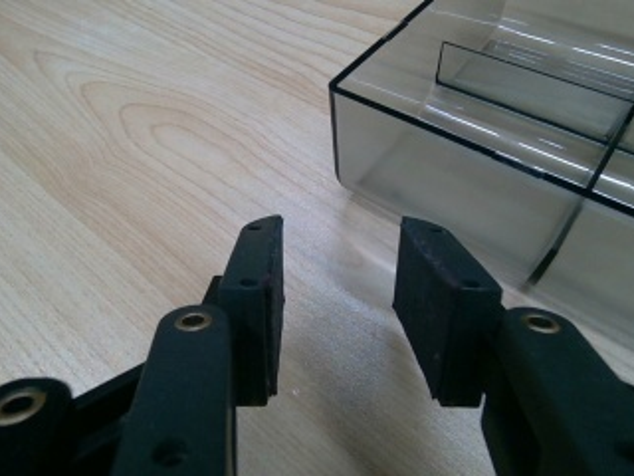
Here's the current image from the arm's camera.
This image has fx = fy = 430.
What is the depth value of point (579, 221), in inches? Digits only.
3.5
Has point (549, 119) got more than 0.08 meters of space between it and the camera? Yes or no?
Yes.
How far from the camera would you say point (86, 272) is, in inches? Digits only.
5.2
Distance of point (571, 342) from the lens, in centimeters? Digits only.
6.5
